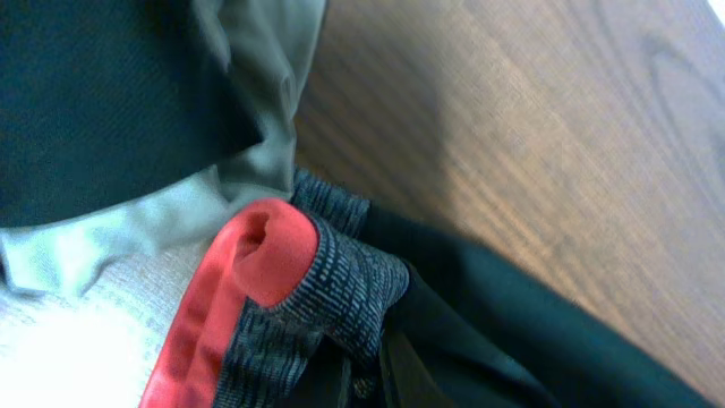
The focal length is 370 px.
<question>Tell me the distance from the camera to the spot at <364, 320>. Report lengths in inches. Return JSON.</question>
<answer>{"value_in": 3.3}</answer>
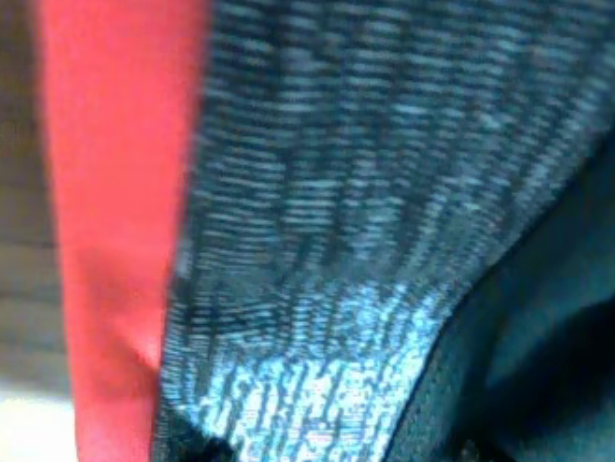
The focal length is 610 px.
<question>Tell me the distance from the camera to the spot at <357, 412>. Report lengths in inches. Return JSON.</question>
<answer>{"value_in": 3.7}</answer>
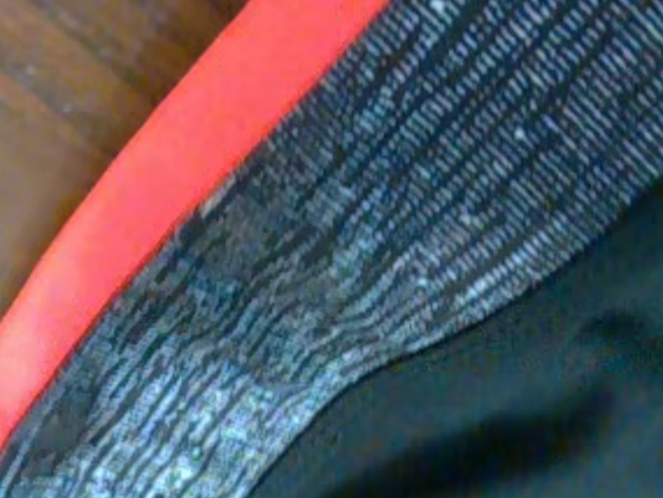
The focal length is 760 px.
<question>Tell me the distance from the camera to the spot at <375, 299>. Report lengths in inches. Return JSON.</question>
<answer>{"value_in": 4.2}</answer>
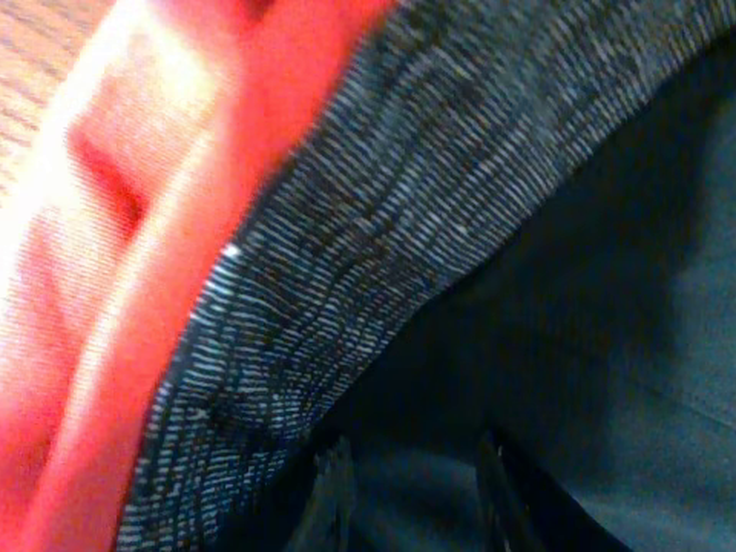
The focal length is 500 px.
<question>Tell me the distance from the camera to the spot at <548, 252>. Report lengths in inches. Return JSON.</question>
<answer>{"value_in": 3.8}</answer>
